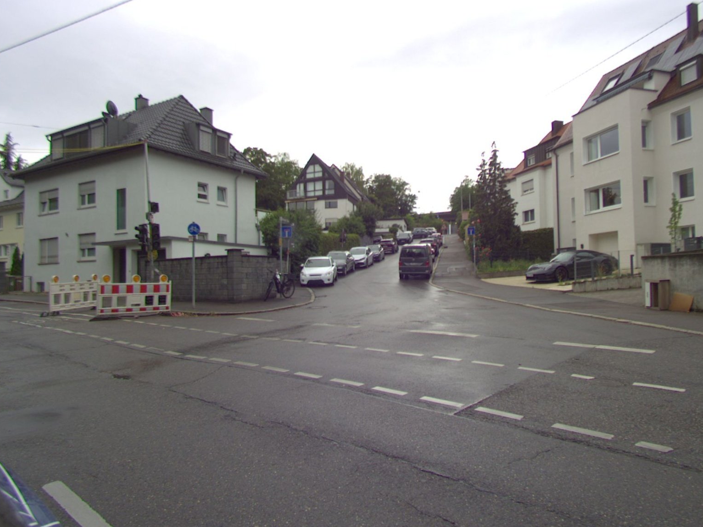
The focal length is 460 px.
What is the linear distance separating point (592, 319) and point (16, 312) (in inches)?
805

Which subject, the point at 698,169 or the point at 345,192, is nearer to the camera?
the point at 698,169

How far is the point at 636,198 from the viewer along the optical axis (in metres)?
23.3

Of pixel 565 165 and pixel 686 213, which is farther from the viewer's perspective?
pixel 565 165

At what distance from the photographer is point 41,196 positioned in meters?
30.2

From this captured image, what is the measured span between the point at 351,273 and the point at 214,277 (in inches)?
635

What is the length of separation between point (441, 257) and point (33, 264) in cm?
3168

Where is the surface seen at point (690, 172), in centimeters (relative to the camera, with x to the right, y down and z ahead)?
(1704, -446, 2206)

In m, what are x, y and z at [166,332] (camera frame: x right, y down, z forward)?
(-4.50, 1.62, 11.44)

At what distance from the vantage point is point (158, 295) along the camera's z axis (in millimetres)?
15069

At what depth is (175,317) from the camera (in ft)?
48.8

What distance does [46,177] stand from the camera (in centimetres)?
2967

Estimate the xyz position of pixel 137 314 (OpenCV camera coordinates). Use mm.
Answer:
(-6630, 1537, 14663)

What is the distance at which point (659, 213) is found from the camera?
23504 millimetres

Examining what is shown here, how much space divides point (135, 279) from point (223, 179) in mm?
8378

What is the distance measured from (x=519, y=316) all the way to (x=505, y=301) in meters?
3.97

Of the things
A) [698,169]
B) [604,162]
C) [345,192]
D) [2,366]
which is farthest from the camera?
[345,192]

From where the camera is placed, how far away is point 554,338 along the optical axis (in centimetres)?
830

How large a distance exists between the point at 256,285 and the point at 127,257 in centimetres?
962

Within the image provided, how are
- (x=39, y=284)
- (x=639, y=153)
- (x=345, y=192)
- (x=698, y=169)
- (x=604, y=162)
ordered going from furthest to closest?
(x=345, y=192) → (x=39, y=284) → (x=604, y=162) → (x=639, y=153) → (x=698, y=169)

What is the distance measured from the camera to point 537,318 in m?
11.3

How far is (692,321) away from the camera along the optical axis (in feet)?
31.8

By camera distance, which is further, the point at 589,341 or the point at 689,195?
the point at 689,195
